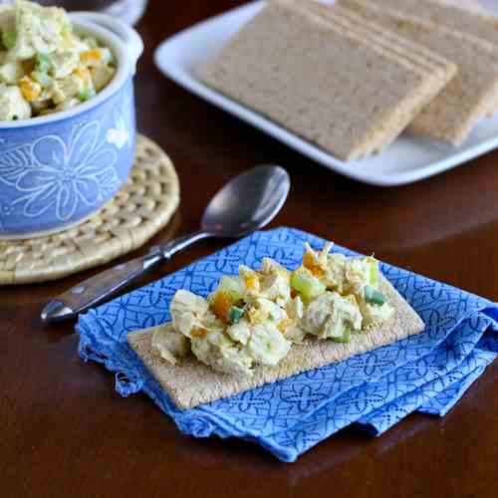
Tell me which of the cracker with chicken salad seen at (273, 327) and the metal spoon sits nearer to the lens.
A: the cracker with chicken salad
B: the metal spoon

A

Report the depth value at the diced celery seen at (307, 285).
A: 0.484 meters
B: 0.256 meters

A

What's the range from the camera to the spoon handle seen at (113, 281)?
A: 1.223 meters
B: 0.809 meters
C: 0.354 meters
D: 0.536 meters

D

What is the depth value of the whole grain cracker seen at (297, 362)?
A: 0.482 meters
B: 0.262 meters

A

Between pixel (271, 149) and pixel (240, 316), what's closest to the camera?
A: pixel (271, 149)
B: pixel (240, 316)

B

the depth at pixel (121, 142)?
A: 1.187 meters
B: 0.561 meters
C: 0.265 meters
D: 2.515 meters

B

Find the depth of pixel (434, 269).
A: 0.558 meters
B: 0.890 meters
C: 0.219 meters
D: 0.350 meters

A

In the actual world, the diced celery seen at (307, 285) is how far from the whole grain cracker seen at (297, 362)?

0.028 meters

